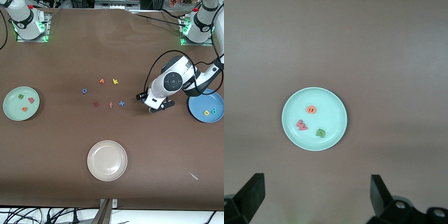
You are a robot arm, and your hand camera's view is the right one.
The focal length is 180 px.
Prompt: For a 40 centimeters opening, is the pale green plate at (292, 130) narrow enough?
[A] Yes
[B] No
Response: A

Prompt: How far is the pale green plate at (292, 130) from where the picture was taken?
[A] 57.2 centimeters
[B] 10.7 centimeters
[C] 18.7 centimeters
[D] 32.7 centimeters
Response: A

